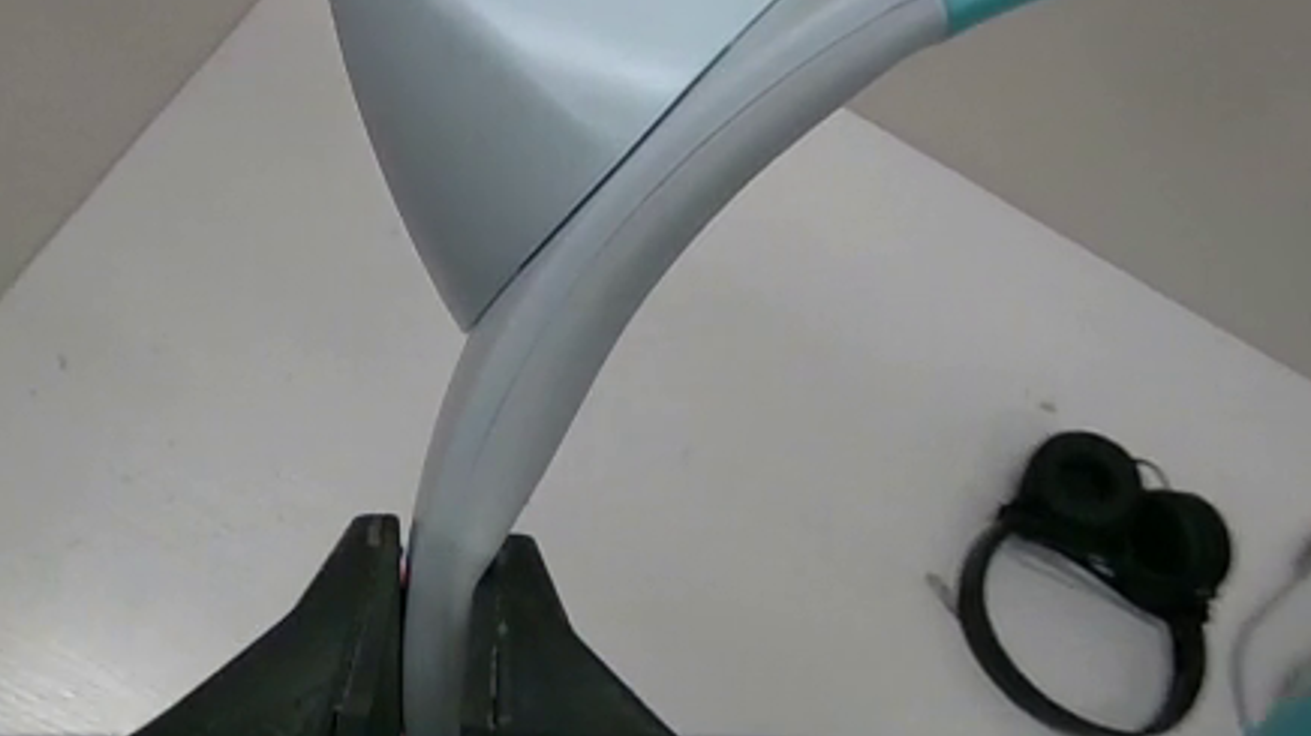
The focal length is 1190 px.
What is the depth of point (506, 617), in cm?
10.7
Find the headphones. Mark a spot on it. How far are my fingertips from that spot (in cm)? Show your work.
Where the fingertips would meet: at (447, 551), depth ≈ 14.9 cm
Headphones: at (1153, 545), depth ≈ 69.1 cm
Ahead = object depth - fingertip depth = 69.1 - 14.9 = 54.2 cm
Right of the fingertips ≈ 39.3 cm
Down from the fingertips ≈ 5.7 cm
Total distance = √(ahead² + right² + down²) = √(54.2² + 39.3² + 5.7²) = 67.2 cm
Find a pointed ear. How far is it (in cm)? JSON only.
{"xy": [527, 19], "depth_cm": 12.2}
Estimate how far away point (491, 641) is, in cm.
10.2
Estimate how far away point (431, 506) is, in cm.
12.7
